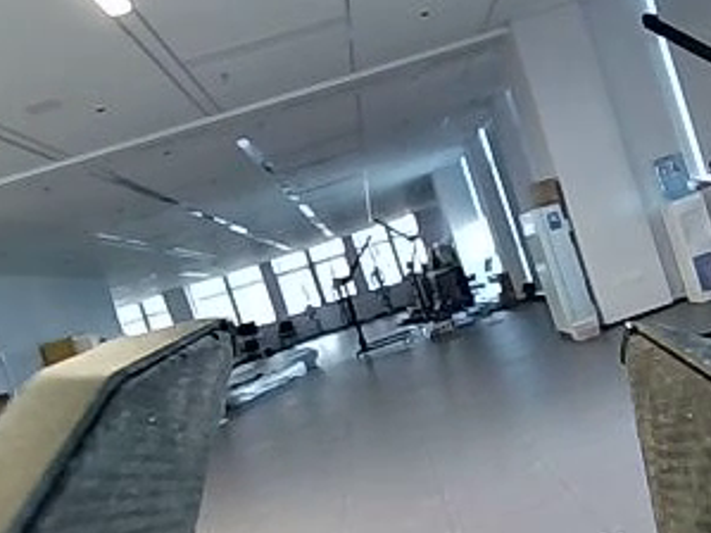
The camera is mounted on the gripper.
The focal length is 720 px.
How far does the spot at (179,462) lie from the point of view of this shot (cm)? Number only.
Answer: 8.5
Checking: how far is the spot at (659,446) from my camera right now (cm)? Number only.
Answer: 8.3
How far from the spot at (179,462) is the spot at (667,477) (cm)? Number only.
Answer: 5.6
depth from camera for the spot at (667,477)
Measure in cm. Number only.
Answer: 8.0
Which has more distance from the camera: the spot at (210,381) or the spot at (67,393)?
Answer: spot at (210,381)
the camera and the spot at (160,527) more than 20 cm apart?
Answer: no
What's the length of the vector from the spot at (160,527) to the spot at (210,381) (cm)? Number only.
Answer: 1.9
